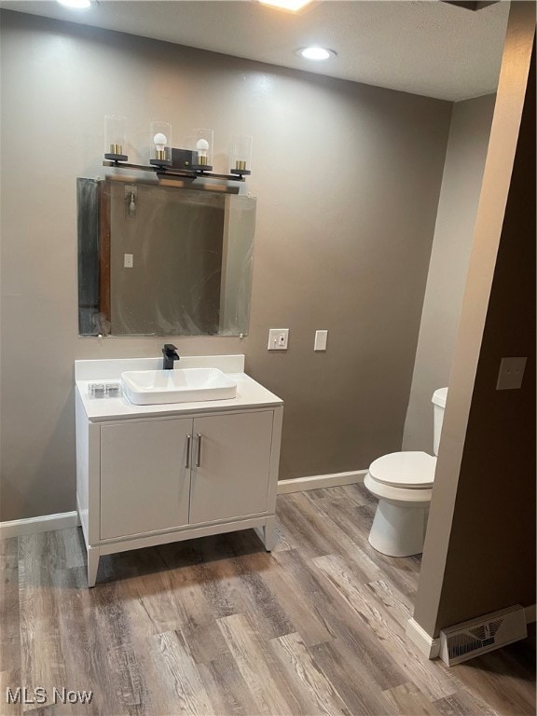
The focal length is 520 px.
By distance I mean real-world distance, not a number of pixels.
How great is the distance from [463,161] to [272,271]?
1265mm

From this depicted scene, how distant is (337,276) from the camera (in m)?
3.02

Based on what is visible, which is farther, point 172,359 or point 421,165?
point 421,165

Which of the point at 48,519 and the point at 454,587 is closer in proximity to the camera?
the point at 454,587

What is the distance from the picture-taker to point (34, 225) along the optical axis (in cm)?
232

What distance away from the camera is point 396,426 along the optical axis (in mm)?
3473

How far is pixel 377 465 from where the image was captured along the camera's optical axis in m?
2.71

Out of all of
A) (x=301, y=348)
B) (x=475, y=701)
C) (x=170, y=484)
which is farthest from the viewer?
(x=301, y=348)

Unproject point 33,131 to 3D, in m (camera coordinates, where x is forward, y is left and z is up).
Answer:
(2.24, 1.00, 0.96)

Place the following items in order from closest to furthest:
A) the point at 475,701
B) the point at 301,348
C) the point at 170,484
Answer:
1. the point at 475,701
2. the point at 170,484
3. the point at 301,348

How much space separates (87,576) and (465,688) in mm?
1600

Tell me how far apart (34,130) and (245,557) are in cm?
217

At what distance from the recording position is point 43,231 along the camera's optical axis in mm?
2346

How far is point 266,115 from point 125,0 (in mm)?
854

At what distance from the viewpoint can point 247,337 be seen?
2.88m

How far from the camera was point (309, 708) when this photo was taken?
1.78 metres

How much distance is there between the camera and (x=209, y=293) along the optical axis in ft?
8.93

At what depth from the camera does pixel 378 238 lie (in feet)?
10.1

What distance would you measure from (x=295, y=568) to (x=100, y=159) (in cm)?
210

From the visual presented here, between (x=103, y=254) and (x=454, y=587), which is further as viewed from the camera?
(x=103, y=254)

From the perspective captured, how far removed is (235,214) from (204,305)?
49 centimetres

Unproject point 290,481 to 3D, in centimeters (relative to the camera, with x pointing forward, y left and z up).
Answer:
(322, -13, -76)

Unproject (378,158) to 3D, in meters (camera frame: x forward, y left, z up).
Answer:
(2.94, -0.61, 1.12)
